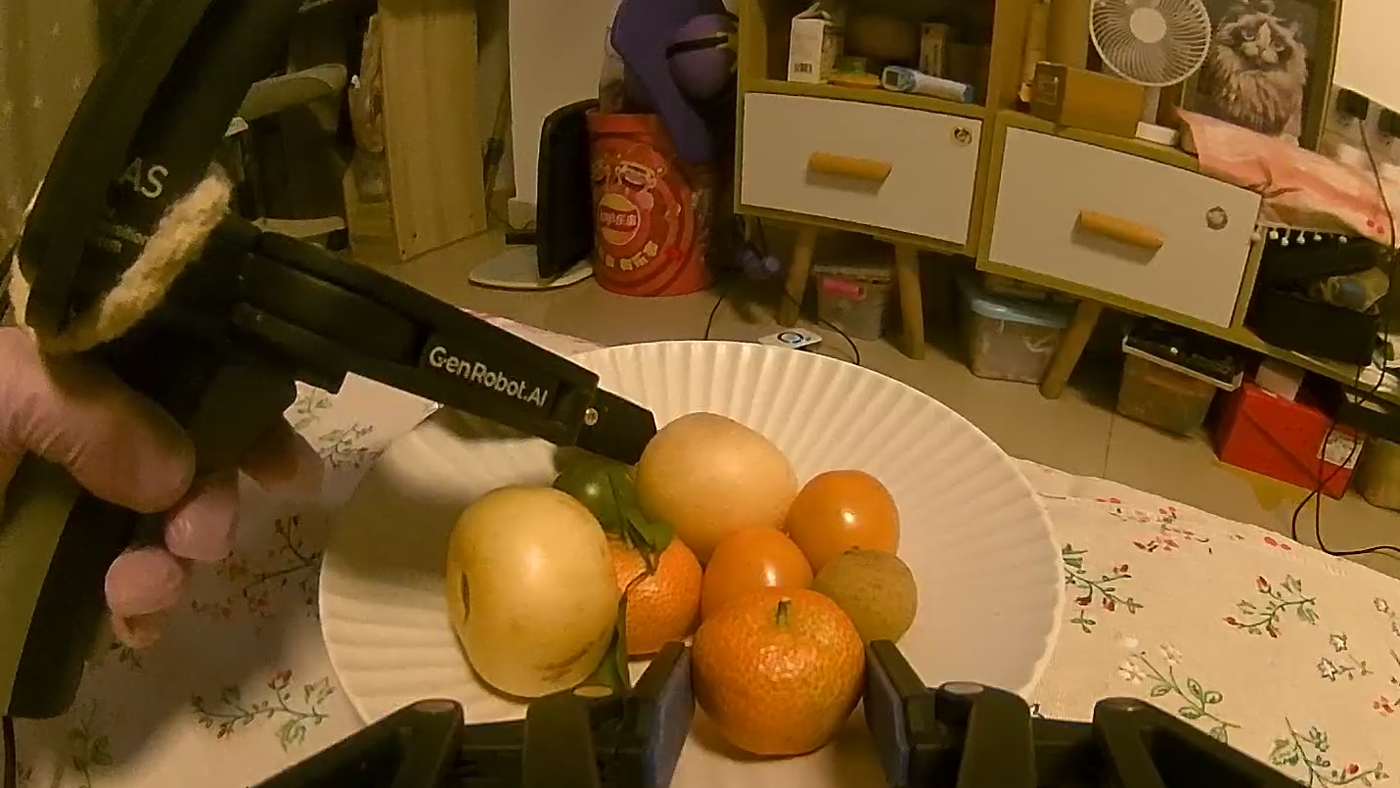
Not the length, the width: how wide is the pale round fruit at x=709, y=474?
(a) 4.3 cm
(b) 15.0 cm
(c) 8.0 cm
a

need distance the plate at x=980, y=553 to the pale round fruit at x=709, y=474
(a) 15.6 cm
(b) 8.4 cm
b

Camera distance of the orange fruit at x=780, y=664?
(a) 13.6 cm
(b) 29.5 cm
a

